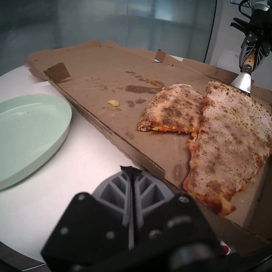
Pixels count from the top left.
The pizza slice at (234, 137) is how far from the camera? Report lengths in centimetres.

approx. 14.5 cm

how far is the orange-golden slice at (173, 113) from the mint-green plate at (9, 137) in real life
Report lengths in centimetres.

approx. 22.6 cm

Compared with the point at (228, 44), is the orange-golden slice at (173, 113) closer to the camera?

yes

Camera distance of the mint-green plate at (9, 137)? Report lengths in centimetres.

approx. 15.2 cm

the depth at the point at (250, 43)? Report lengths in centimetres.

approx. 22.5 cm

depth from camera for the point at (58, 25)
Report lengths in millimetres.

approx. 593 mm

